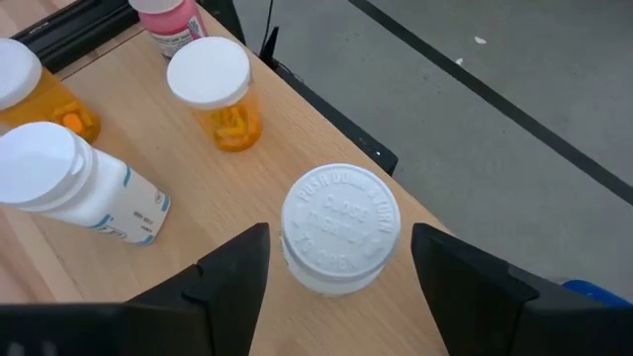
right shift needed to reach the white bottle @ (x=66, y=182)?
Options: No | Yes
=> No
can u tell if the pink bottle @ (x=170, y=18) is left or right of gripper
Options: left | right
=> left
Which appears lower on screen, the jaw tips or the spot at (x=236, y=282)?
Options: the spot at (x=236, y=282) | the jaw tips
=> the spot at (x=236, y=282)
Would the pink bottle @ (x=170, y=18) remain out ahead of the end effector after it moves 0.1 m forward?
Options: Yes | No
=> Yes
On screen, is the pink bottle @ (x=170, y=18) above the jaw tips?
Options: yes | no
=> yes
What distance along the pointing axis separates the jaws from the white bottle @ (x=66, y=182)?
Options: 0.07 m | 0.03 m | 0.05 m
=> 0.03 m
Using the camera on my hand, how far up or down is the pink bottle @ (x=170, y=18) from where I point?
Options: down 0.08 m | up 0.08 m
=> up 0.08 m
